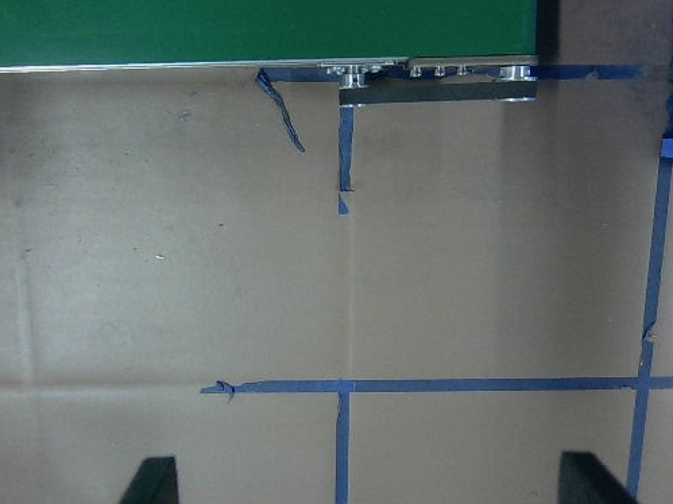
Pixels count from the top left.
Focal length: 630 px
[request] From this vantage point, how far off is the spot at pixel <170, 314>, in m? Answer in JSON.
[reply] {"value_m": 0.482}
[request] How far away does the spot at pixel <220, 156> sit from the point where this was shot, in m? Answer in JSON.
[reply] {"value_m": 0.459}
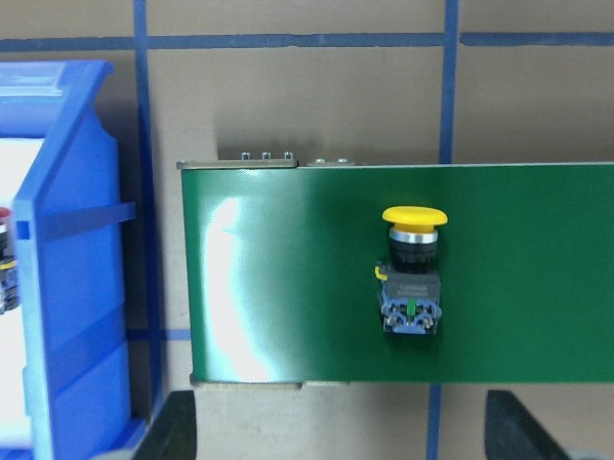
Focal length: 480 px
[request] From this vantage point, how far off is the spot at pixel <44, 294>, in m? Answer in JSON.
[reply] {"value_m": 0.268}
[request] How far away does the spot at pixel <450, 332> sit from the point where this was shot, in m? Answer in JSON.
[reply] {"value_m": 0.323}
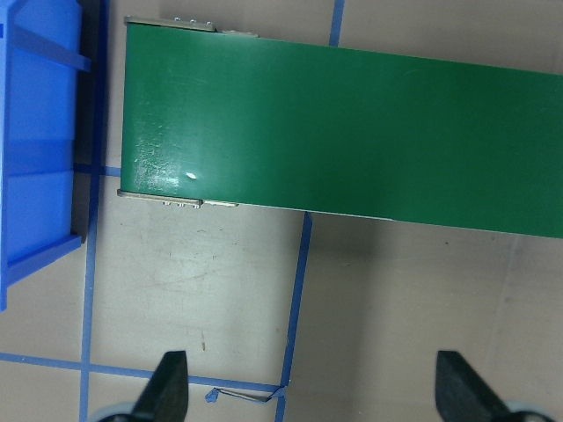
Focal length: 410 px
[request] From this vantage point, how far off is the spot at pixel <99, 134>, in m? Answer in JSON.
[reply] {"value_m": 0.440}
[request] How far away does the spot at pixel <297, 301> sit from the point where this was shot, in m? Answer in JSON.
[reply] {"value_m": 0.475}
